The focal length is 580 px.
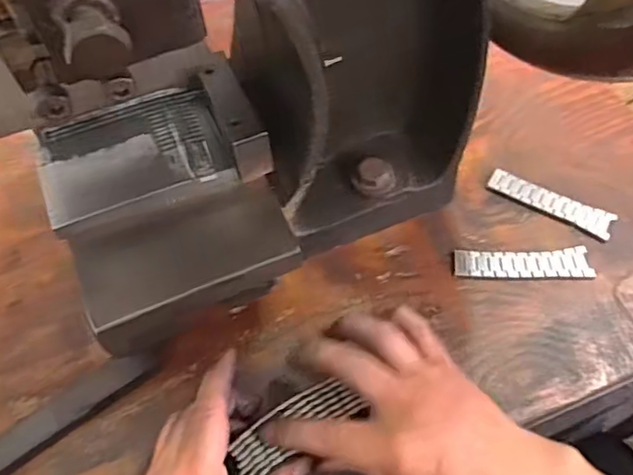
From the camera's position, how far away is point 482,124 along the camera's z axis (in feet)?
1.49

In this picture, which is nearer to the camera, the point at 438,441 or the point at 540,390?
the point at 438,441

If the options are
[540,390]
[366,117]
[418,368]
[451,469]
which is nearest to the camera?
[451,469]

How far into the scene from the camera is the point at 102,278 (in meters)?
0.30

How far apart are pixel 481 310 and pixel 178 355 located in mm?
195

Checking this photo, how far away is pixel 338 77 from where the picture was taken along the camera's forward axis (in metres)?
0.34

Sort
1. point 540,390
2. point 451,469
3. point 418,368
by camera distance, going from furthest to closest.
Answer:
point 540,390 → point 418,368 → point 451,469

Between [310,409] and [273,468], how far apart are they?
0.04 m

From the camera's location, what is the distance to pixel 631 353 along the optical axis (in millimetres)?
348

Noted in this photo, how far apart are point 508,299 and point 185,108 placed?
23.6cm

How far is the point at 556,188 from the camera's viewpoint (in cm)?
41.9

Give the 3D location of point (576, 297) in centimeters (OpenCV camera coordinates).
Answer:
(17.1, 4.0, 36.8)

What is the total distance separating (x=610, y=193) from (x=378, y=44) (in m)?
0.21

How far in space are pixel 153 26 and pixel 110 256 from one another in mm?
144

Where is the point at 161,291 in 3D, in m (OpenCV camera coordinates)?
(-0.078, 0.027, 0.295)

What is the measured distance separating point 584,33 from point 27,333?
0.36 metres

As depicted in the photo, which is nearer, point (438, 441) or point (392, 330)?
point (438, 441)

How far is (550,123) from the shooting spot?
1.478ft

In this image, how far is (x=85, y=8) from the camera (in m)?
0.18

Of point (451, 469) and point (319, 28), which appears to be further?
point (319, 28)

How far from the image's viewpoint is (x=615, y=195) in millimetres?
410

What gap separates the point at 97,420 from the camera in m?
0.34

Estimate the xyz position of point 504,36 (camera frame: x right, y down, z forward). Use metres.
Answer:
(0.110, -0.117, 0.330)
